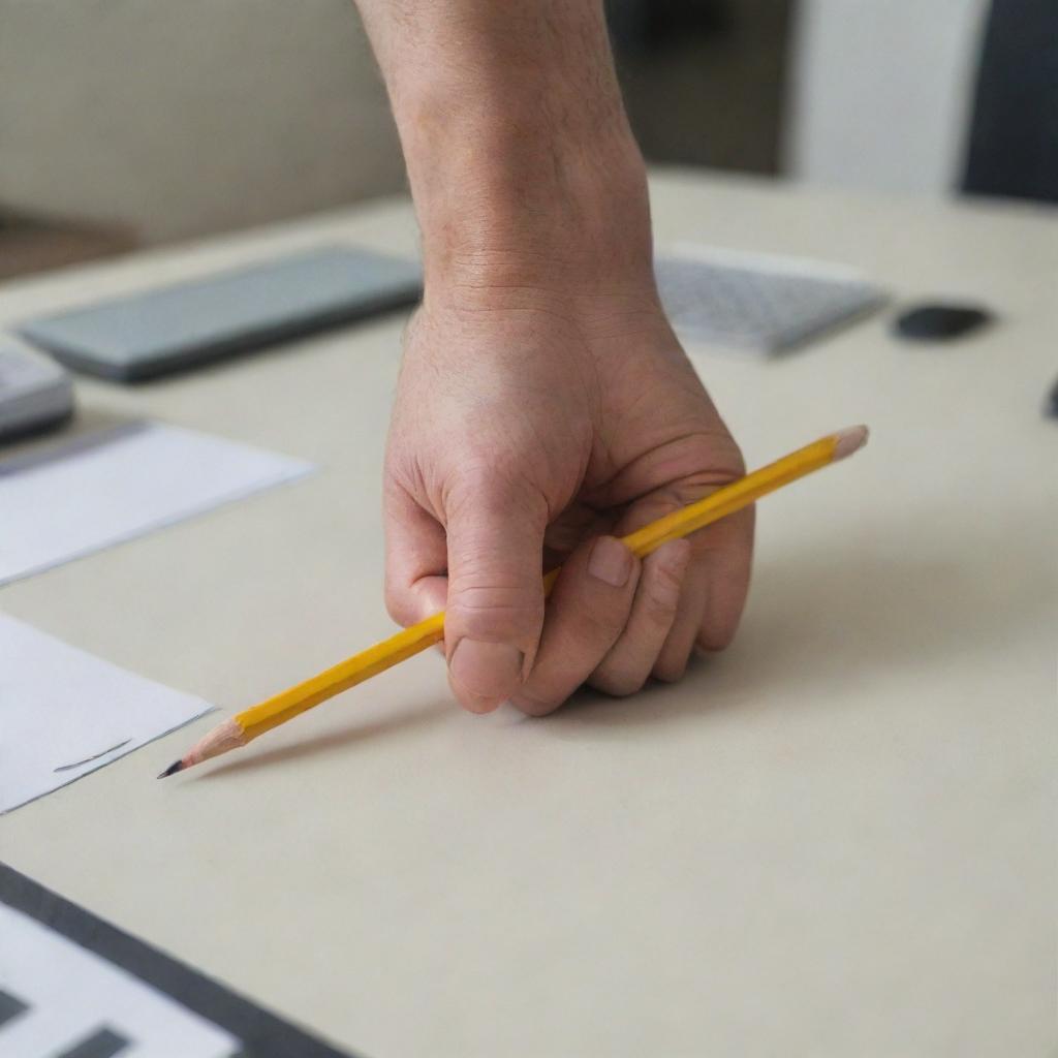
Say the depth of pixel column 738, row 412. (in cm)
roughly 62.4 centimetres
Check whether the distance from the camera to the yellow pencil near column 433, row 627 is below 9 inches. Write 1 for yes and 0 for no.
0
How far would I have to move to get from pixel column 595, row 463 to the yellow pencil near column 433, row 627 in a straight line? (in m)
roughly 0.066 metres
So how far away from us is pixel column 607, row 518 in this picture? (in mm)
roughly 486 millimetres
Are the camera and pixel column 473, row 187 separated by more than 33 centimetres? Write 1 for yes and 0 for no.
1
